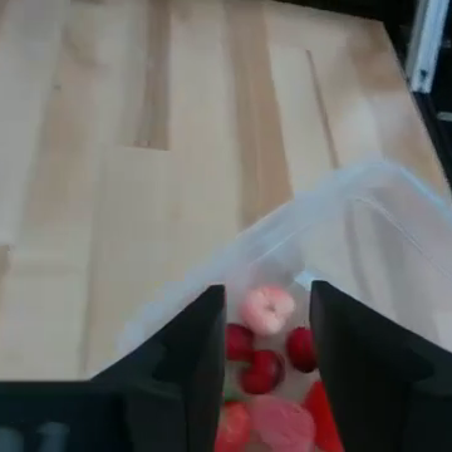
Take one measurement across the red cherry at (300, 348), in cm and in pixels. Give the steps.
Real size ≈ 2.3 cm
Endpoints: (297, 328), (304, 372)
Size in the image = √((304 - 297)² + (372 - 328)²) = 45 px
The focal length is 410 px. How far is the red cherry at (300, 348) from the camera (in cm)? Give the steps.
Distance = focal length × real size / size in the image = 410 × 2.3 / 45 = 21.0 cm
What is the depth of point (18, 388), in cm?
3.5
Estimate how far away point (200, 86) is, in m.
0.329
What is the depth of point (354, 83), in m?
0.377
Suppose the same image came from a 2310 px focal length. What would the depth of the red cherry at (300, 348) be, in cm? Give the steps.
Distance = focal length × real size / size in the image = 2310 × 2.3 / 45 = 118.1 cm
